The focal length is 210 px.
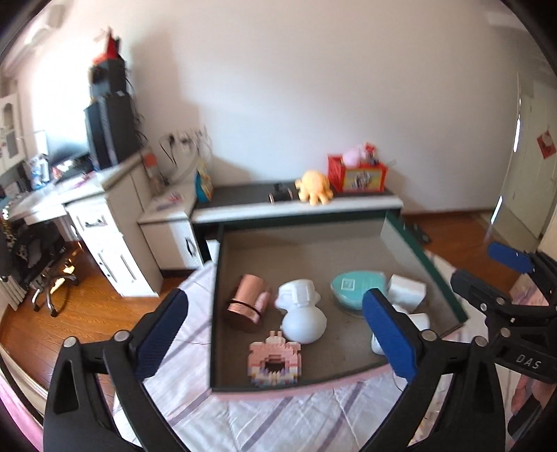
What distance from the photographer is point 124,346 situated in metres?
0.056

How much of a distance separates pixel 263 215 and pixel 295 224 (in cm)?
67.7

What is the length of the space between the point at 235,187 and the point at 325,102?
74.9 cm

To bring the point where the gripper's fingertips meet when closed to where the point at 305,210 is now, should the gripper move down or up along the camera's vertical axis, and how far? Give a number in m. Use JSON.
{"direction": "up", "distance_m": 0.121}

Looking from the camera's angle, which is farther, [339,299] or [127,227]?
[127,227]

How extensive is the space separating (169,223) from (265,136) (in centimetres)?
71.5

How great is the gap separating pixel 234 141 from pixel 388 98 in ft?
3.439

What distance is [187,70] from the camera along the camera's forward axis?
0.874 metres

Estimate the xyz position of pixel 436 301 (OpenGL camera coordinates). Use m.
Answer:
(0.213, -0.096, -0.208)

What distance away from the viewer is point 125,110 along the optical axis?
803 millimetres

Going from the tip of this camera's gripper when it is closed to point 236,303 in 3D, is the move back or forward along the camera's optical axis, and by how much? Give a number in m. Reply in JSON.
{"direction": "forward", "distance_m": 0.079}

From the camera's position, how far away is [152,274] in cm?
106.0

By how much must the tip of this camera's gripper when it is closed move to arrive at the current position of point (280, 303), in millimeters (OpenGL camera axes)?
(7, -44, -86)

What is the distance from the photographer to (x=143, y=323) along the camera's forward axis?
0.071 meters

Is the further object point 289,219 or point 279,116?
point 279,116

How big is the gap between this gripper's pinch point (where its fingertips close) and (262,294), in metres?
0.105

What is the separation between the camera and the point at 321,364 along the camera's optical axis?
187 mm

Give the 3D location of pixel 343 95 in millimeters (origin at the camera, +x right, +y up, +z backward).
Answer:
(421, 803, -1057)

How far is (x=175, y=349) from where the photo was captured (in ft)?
0.661

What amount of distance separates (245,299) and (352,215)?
21.8cm

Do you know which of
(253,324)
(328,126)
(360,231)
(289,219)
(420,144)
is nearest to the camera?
(253,324)

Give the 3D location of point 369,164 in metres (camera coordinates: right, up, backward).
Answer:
(0.586, 0.394, -1.177)

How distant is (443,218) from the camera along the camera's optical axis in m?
1.673

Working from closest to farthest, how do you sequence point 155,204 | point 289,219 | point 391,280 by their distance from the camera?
1. point 391,280
2. point 289,219
3. point 155,204

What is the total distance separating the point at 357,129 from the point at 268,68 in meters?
0.668

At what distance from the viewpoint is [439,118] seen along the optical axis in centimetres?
114.1
